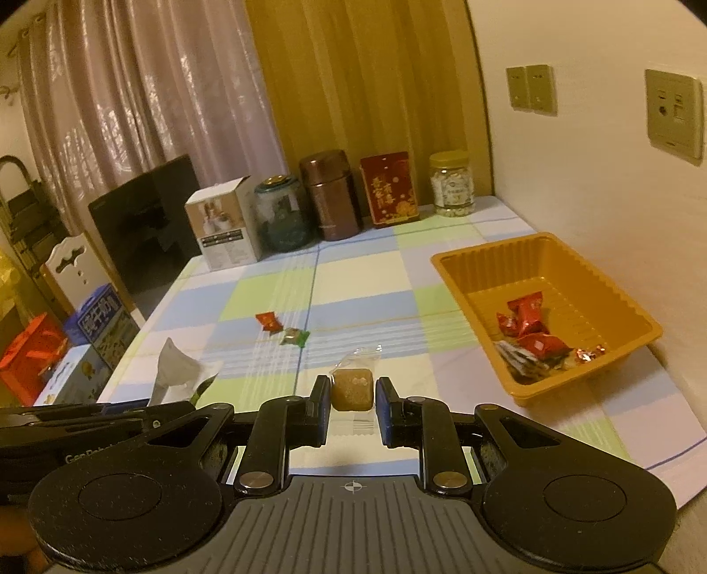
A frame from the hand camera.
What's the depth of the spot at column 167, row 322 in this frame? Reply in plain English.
Roughly 0.612 m from the viewpoint.
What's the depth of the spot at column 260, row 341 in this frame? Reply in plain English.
Roughly 0.506 m from the viewpoint.
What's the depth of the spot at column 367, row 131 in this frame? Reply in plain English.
Roughly 0.702 m from the viewpoint.
